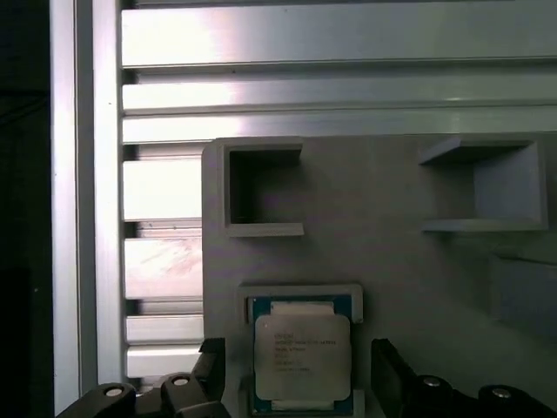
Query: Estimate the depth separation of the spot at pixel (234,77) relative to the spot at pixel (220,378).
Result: 4.4 centimeters
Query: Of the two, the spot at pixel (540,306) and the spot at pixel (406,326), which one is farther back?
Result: The spot at pixel (406,326)
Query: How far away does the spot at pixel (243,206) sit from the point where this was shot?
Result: 16.2 centimeters
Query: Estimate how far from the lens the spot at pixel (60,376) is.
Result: 17.5 centimeters
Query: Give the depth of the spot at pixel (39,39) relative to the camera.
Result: 102.3 centimeters
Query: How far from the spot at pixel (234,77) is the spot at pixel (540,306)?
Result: 17.4 centimeters
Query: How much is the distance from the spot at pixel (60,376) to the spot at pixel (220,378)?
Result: 9.8 centimeters
